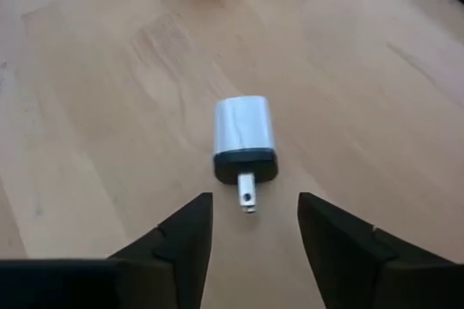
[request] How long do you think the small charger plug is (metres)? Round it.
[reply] approximately 0.05 m
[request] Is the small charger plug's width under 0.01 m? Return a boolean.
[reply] false
